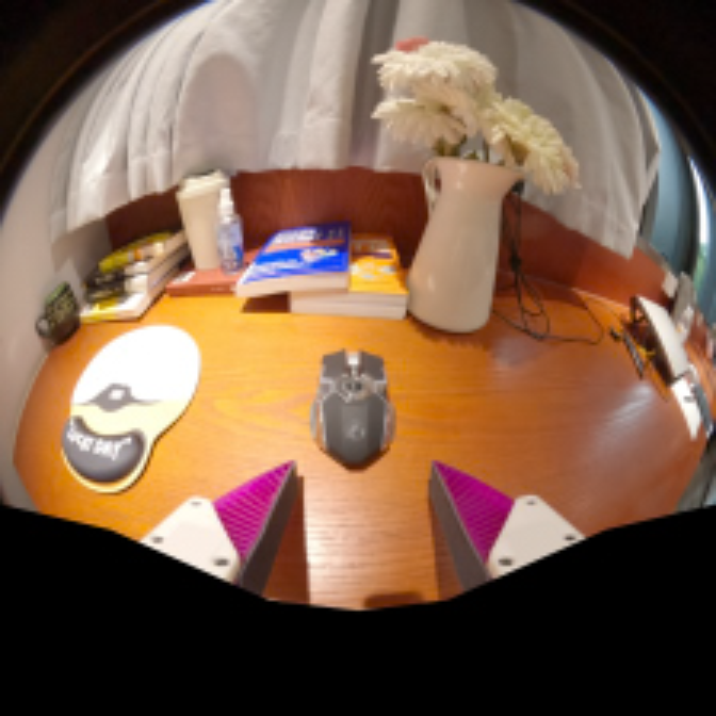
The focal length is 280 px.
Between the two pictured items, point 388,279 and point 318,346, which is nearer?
point 318,346

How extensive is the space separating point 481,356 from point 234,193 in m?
0.50

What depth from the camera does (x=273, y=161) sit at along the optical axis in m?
0.36

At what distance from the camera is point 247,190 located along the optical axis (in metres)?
0.42

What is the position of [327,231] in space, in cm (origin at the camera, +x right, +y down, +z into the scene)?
(-5.3, -21.4, 44.2)

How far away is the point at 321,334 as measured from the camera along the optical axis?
33.5 cm

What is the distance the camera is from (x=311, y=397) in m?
0.26

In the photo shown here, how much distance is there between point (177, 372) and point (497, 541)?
0.32 m

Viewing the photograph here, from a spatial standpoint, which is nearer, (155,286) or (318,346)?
(318,346)

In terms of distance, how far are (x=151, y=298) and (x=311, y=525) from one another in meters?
0.43

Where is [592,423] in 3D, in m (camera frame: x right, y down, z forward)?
(0.293, 0.083, 0.246)

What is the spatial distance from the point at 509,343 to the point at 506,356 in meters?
0.03

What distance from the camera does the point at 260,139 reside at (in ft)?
1.03

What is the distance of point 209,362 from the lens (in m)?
0.29

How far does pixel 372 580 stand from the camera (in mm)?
147

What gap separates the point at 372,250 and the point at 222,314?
0.25 m

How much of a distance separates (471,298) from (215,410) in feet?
1.03

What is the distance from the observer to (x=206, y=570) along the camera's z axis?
5.5cm

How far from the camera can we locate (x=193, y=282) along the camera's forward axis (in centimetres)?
37.7

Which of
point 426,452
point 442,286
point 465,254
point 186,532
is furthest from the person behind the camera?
point 442,286

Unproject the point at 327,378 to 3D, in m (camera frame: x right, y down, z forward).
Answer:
(-0.027, 0.019, 0.240)

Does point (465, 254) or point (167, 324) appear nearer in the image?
point (465, 254)

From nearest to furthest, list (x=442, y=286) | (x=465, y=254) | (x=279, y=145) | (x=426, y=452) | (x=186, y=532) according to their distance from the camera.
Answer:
(x=186, y=532)
(x=426, y=452)
(x=465, y=254)
(x=442, y=286)
(x=279, y=145)
